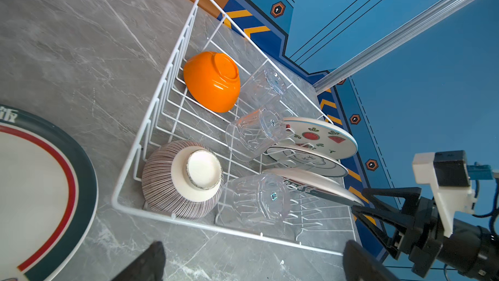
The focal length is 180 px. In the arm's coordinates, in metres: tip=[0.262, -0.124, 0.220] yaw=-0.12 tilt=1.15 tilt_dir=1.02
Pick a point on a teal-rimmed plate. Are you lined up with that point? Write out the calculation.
Teal-rimmed plate: at (42, 184)
Where the gripper would land if lowered straight down: (137, 256)
Error right in the image ≈ -0.108 m
Error up in the image ≈ 0.061 m
Image right, in the arm's axes = (cos(yaw), sin(yaw)) = (cos(-0.12), sin(-0.12)) = (0.993, -0.120)
Image up, in the arm's axes = (-sin(yaw), cos(yaw)) = (0.120, 0.993)
Move = error right × image right + error up × image up = -0.108 × (0.993, -0.120) + 0.061 × (0.120, 0.993) = (-0.100, 0.074) m
Goal = tip + move = (0.262, -0.124) + (-0.100, 0.074) = (0.162, -0.050) m
Distance to move = √((-0.100)² + 0.074²) = 0.124 m
Lined up (within 0.02 m)? 0.124 ≥ 0.02, so no
